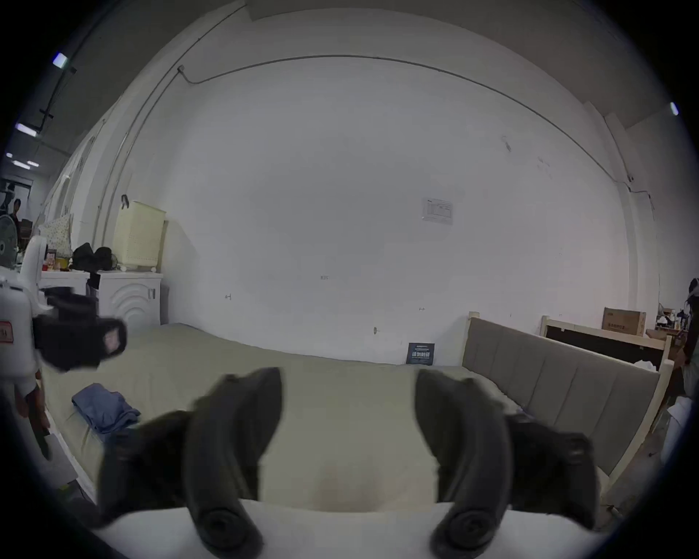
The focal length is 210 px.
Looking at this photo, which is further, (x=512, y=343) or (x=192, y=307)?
(x=192, y=307)

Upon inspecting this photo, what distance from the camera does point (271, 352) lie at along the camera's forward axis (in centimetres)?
107.7

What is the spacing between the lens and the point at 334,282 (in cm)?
120.1

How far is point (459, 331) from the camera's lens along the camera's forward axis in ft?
3.870

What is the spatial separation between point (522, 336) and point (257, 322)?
140.8cm

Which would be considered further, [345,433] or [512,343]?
[512,343]

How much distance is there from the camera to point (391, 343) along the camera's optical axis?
46.71 inches

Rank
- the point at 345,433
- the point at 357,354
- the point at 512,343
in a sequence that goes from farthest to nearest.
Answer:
the point at 357,354, the point at 512,343, the point at 345,433

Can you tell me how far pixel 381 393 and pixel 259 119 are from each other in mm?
2013

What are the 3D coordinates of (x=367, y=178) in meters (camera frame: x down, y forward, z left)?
(-0.644, 1.209, -0.110)

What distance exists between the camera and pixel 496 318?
1.177m

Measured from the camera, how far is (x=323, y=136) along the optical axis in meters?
1.223

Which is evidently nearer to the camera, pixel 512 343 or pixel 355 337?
pixel 512 343

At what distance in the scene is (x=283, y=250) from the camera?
47.67 inches

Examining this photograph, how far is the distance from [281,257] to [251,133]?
3.504 ft

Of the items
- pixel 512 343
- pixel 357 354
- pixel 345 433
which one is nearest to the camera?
pixel 345 433

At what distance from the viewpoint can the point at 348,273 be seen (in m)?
1.201

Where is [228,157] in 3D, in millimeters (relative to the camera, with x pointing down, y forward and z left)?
(-949, 1233, 939)

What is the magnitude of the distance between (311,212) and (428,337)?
105.1 centimetres

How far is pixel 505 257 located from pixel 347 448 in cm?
146.2

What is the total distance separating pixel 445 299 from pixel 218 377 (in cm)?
126.2

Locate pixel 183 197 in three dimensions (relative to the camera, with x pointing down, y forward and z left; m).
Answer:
(-0.668, 1.230, 1.342)

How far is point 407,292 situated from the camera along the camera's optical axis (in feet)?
3.911
